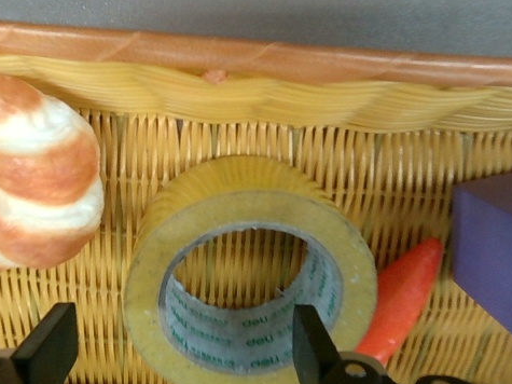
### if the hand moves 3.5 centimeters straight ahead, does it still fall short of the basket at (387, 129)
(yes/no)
Yes.

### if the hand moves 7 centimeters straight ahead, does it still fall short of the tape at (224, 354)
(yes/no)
No.

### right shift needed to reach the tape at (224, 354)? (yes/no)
Yes.

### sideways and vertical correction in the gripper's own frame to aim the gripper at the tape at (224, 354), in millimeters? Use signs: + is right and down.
[+18, +33]

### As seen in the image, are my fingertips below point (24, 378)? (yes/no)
No.

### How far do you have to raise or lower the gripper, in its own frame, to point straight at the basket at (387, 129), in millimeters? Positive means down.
-81

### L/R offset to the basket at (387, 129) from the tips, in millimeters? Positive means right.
+97

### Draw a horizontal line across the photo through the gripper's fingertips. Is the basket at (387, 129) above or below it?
Above.

